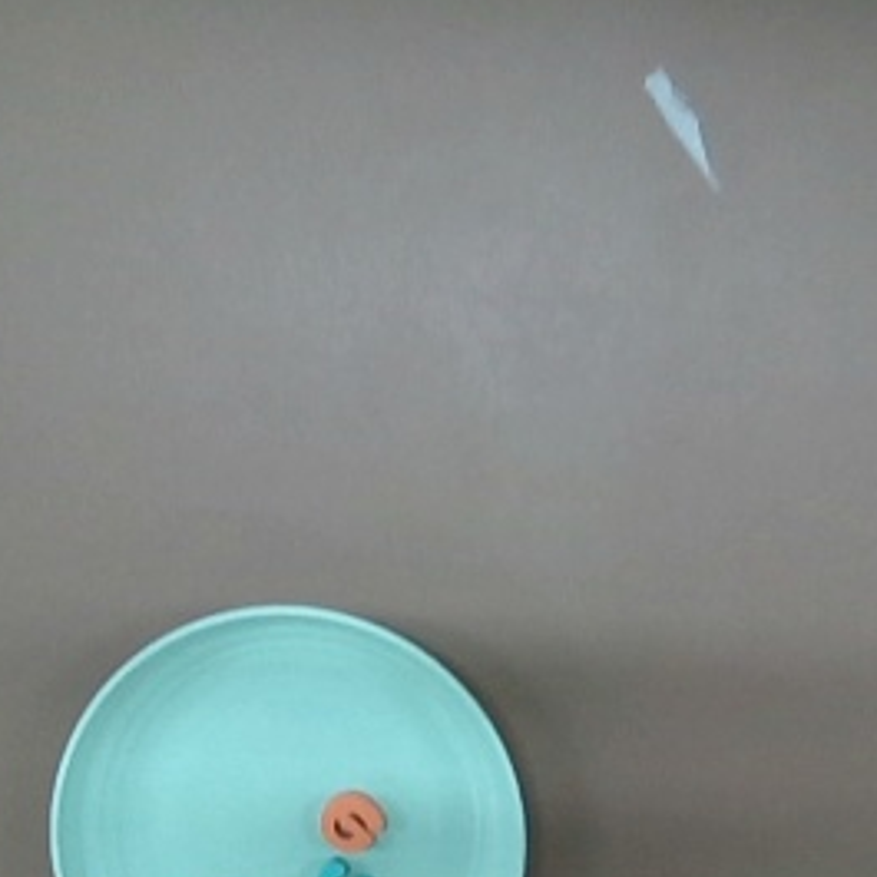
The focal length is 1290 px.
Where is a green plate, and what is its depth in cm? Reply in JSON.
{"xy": [203, 762], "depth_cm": 54.8}
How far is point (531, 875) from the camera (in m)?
0.555
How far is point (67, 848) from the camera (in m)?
0.531
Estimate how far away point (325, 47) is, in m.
0.525
